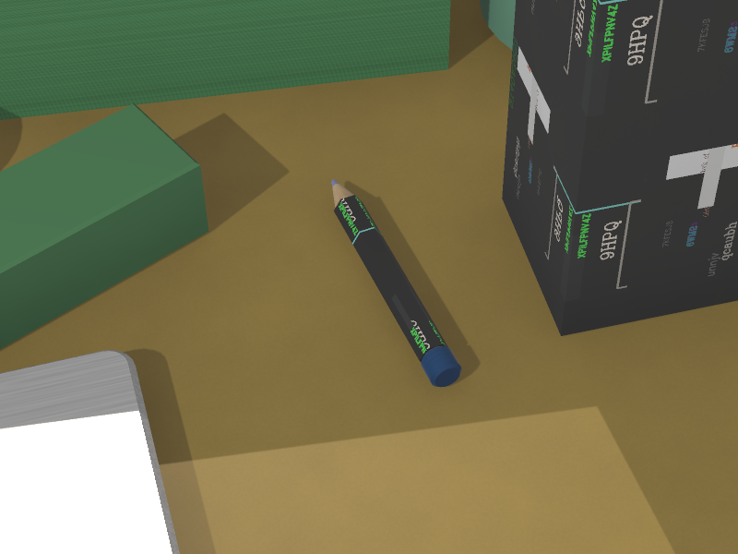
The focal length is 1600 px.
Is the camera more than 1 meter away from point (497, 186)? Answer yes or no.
No.
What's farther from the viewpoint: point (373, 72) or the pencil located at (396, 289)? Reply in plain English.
Point (373, 72), by depth.
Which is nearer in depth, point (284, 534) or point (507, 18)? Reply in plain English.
Should be point (284, 534).
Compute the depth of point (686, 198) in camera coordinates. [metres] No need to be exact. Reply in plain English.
It's roughly 0.46 meters from the lens.
